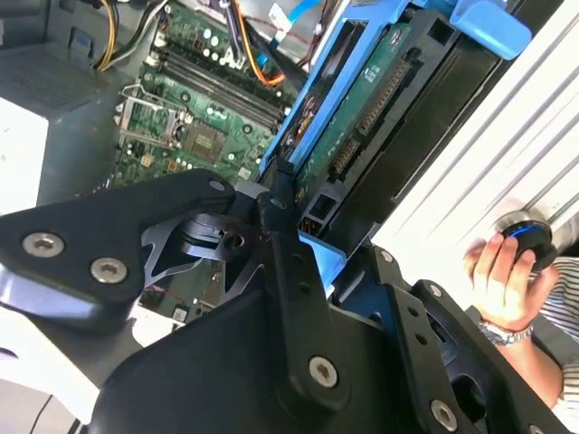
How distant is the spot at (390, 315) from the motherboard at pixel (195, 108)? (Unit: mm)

359 mm

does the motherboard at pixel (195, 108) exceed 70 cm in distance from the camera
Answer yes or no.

No.

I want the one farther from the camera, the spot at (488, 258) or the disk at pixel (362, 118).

The farther one is the spot at (488, 258).

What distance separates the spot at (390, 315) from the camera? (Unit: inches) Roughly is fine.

4 in, roughly.

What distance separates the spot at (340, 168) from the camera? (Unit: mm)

I'd estimate 121 mm.

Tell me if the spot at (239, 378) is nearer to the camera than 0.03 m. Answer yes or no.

No.

